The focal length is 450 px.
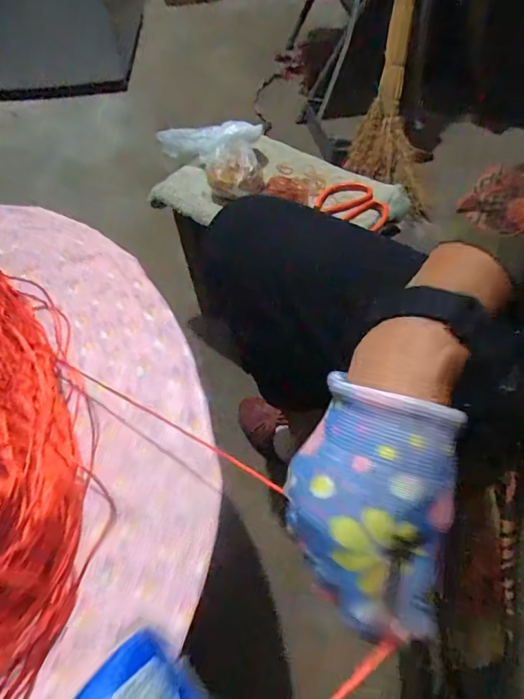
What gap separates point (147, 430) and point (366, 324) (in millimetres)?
248

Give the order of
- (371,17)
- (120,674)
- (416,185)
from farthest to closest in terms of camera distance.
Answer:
1. (416,185)
2. (371,17)
3. (120,674)

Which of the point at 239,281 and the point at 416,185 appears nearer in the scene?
the point at 239,281

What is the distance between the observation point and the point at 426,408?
22.3 cm

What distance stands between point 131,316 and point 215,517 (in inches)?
9.03

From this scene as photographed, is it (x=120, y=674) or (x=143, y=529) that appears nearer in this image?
(x=120, y=674)

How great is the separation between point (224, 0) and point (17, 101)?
2.553ft

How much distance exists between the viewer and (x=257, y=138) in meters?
0.684

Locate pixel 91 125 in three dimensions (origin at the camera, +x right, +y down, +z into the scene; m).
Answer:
(-0.557, -0.730, 1.467)

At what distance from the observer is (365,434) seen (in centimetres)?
22.7

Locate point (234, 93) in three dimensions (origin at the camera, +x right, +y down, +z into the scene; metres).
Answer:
(-0.086, -0.802, 1.409)

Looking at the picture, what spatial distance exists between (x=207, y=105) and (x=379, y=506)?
1.524 metres

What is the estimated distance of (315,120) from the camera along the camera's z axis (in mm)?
1204

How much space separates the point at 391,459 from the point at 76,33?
5.182 ft

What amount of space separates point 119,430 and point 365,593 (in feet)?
0.890

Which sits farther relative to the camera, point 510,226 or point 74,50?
point 74,50

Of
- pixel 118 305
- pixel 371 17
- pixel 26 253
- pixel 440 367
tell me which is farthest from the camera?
pixel 371 17

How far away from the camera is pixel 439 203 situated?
3.678 ft

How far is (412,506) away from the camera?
21.2cm

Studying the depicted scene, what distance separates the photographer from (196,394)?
0.427m

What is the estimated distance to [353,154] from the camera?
3.550ft

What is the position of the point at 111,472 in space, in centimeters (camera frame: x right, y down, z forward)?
(-13.0, 10.6, 38.6)

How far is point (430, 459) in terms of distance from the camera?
218 mm
